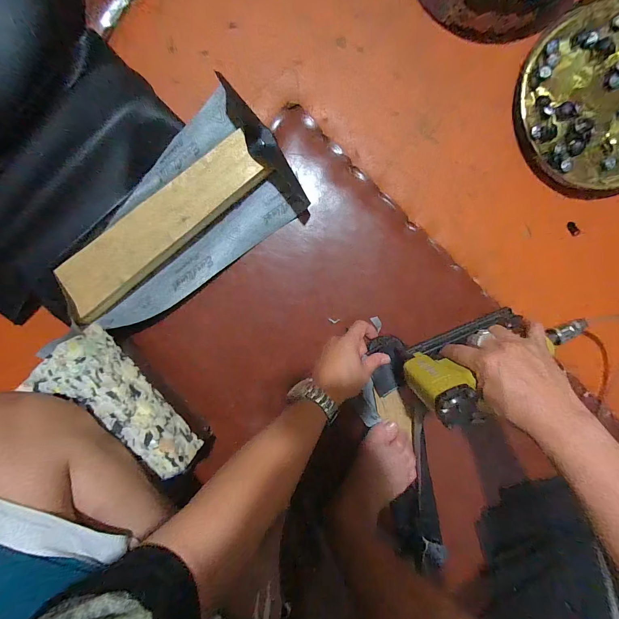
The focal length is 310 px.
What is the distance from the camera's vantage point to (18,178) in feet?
1.33

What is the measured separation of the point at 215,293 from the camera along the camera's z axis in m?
0.49

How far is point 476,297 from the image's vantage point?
1.652 feet

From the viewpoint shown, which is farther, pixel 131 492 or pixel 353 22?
pixel 353 22

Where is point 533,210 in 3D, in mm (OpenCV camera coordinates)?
(349, -153, 480)

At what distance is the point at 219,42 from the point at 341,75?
0.581 ft

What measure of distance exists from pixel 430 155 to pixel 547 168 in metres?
0.18

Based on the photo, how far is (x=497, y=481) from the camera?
0.53 m

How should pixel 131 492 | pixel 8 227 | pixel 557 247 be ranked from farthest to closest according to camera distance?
pixel 557 247, pixel 8 227, pixel 131 492

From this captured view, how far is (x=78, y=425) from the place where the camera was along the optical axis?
1.123ft

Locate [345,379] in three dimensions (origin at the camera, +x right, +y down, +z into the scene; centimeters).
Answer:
(4.9, 9.4, 41.4)

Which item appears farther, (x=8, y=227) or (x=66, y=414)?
(x=8, y=227)

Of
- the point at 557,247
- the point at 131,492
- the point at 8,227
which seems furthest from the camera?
the point at 557,247

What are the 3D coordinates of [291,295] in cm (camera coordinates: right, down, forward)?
(-2.8, -2.2, 49.5)

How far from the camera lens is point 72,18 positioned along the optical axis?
410 mm

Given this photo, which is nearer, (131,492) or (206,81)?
(131,492)

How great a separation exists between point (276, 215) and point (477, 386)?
1.161ft

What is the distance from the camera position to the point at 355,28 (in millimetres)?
433

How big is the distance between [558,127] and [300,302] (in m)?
0.46

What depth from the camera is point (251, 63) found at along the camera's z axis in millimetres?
438

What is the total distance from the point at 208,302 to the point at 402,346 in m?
0.32

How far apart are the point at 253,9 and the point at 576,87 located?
1.588ft

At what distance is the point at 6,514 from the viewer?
253mm
